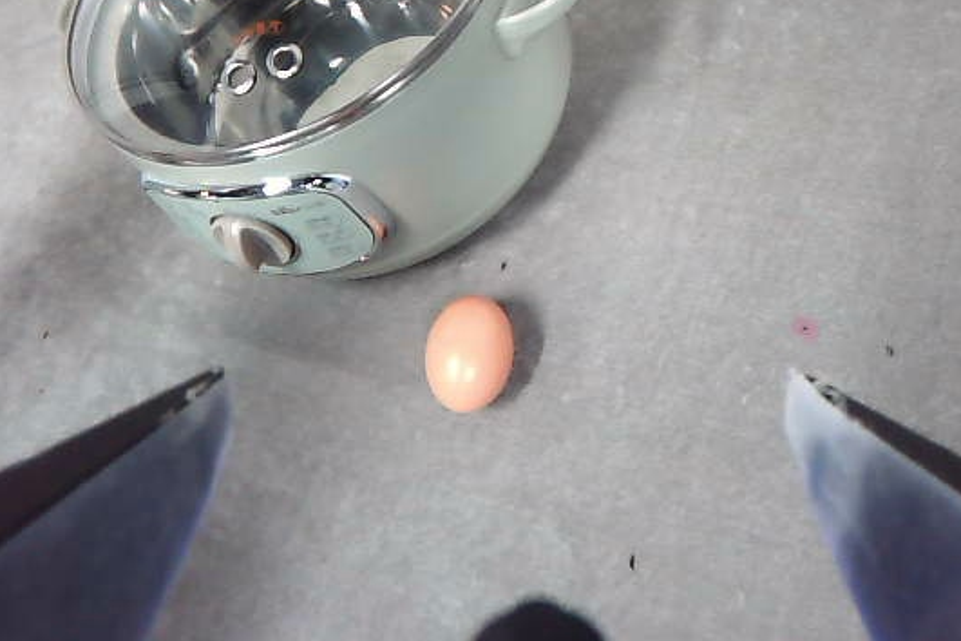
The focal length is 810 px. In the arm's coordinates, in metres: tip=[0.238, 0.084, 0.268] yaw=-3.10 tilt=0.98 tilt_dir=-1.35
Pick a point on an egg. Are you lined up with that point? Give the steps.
Egg: pixel (471, 335)
Where the gripper would land if lowered vertically: (678, 624)
Error right in the picture ≈ -0.083 m
Error up in the picture ≈ 0.122 m
Picture right, in the arm's axes = (cos(yaw), sin(yaw)) = (cos(-3.10), sin(-3.10)) = (-0.999, -0.042)
Picture up, in the arm's axes = (-sin(yaw), cos(yaw)) = (0.042, -0.999)
Move = error right × picture right + error up × picture up = -0.083 × (-0.999, -0.042) + 0.122 × (0.042, -0.999) = (0.088, -0.118) m
Target = tip + move = (0.238, 0.084) + (0.088, -0.118) = (0.326, -0.034) m
Distance to move = √(0.088² + (-0.118)²) = 0.147 m
Lined up (within 0.02 m)? 0.147 ≥ 0.02, so no
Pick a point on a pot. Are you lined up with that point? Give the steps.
Pot: pixel (330, 87)
Where the gripper would land if lowered vertically: (678, 624)
Error right in the picture ≈ -0.181 m
Error up in the picture ≈ 0.301 m
Picture right, in the arm's axes = (cos(yaw), sin(yaw)) = (cos(-3.10), sin(-3.10)) = (-0.999, -0.042)
Picture up, in the arm's axes = (-sin(yaw), cos(yaw)) = (0.042, -0.999)
Move = error right × picture right + error up × picture up = -0.181 × (-0.999, -0.042) + 0.301 × (0.042, -0.999) = (0.193, -0.293) m
Target = tip + move = (0.238, 0.084) + (0.193, -0.293) = (0.431, -0.209) m
Distance to move = √(0.193² + (-0.293)²) = 0.351 m
Lined up (within 0.02 m)? 0.351 ≥ 0.02, so no
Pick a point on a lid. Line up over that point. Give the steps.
Lid: pixel (230, 47)
Where the gripper would land if lowered vertically: (678, 624)
Error right in the picture ≈ -0.218 m
Error up in the picture ≈ 0.295 m
Picture right, in the arm's axes = (cos(yaw), sin(yaw)) = (cos(-3.10), sin(-3.10)) = (-0.999, -0.042)
Picture up, in the arm's axes = (-sin(yaw), cos(yaw)) = (0.042, -0.999)
Move = error right × picture right + error up × picture up = -0.218 × (-0.999, -0.042) + 0.295 × (0.042, -0.999) = (0.230, -0.286) m
Target = tip + move = (0.238, 0.084) + (0.230, -0.286) = (0.468, -0.202) m
Distance to move = √(0.230² + (-0.286)²) = 0.367 m
Already lined up (within 0.02 m)? 0.367 ≥ 0.02, so no
